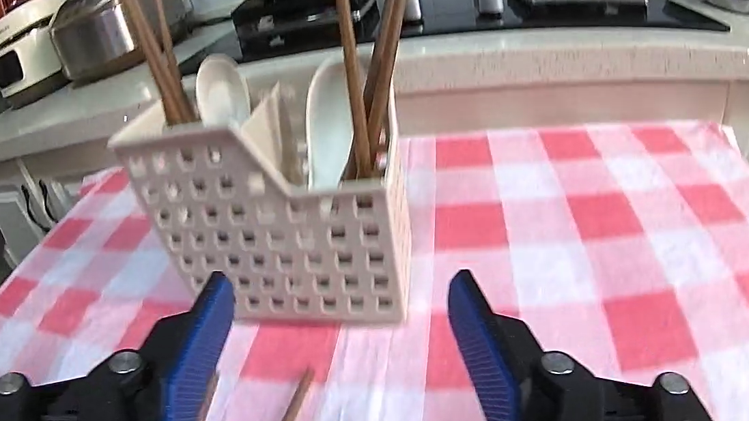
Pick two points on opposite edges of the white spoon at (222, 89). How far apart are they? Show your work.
Real span ≈ 3.3 cm
Edge pixels: (196, 92), (248, 88)
Apparent span = √((248 - 196)² + (92 - 88)²) = 52 px
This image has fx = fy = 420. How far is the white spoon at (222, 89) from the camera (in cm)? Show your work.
Depth = focal length × real span / apparent span = 420 × 3.3 / 52 = 26.7 cm
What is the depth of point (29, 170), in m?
0.645
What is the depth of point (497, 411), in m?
0.074
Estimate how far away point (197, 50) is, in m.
0.722
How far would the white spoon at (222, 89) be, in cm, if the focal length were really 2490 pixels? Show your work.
Depth = focal length × real span / apparent span = 2490 × 3.3 / 52 = 158.0 cm
